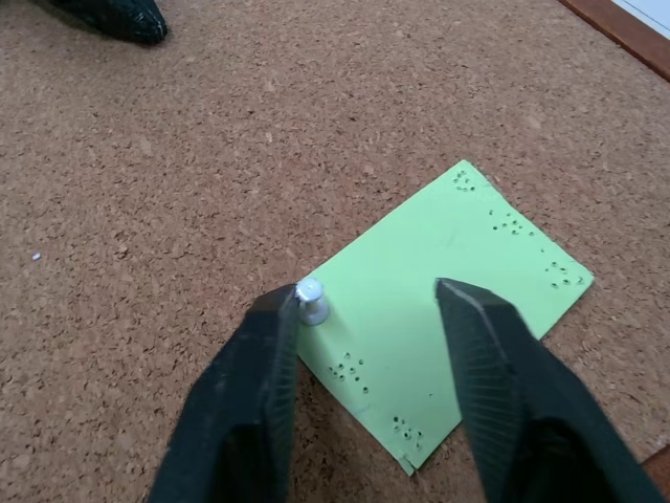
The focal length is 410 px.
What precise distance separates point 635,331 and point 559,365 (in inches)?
2.39

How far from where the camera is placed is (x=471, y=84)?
0.505 ft

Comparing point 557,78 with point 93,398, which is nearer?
point 93,398

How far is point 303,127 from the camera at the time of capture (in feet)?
0.462

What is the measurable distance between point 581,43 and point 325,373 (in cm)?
17.1

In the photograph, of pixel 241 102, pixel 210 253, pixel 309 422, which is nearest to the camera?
pixel 309 422

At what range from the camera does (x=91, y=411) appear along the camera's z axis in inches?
3.74

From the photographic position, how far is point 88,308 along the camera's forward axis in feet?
0.352

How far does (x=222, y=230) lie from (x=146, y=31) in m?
0.096

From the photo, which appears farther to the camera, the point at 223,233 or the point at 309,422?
the point at 223,233

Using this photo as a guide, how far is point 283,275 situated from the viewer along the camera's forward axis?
0.372ft

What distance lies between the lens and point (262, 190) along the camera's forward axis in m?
0.127

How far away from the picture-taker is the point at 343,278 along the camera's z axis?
113mm

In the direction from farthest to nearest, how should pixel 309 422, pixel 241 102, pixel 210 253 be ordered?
pixel 241 102 → pixel 210 253 → pixel 309 422

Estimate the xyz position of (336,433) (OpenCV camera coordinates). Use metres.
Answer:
(0.001, 0.041, 0.094)

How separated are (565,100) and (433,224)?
0.080m

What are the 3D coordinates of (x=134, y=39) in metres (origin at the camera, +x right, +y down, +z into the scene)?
(-0.078, -0.085, 0.163)

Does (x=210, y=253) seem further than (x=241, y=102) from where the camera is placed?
No

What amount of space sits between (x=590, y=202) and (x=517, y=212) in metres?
0.024

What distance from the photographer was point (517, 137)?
141mm

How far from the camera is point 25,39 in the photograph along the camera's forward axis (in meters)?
0.162

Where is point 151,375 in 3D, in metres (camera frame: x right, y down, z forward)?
(-0.043, 0.030, 0.099)

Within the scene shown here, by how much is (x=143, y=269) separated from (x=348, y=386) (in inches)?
2.50
